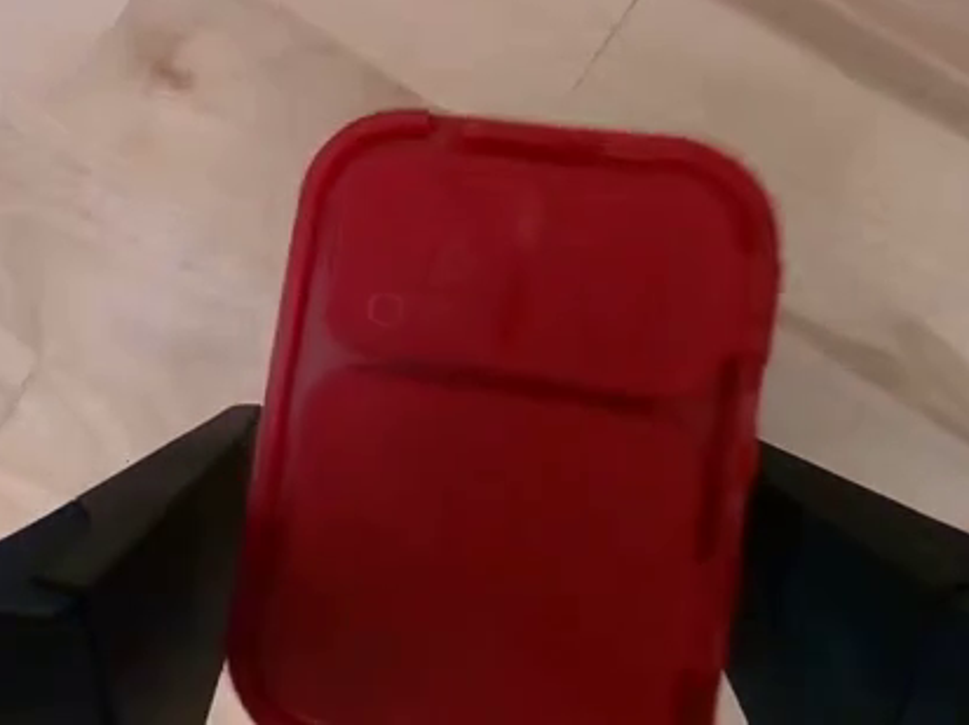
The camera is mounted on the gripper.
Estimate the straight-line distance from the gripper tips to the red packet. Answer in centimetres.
3.3 cm
